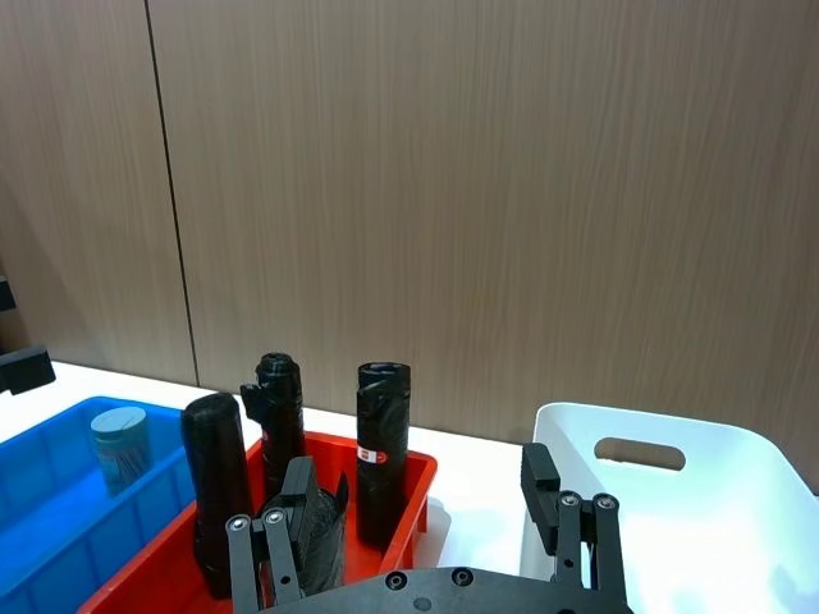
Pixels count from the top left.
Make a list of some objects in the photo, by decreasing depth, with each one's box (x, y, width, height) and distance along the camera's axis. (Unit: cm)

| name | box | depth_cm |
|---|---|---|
| blue plastic bin | [0, 398, 195, 216] | 46.2 |
| black wrapped bottle | [241, 353, 64, 147] | 44.2 |
| white plastic bin | [521, 403, 298, 211] | 43.5 |
| black wrapped bottle | [357, 362, 54, 187] | 41.4 |
| red plastic bin | [79, 432, 357, 182] | 36.6 |
| black wrapped bottle | [182, 393, 70, 206] | 35.5 |
| black wrapped bottle | [261, 457, 87, 139] | 22.7 |

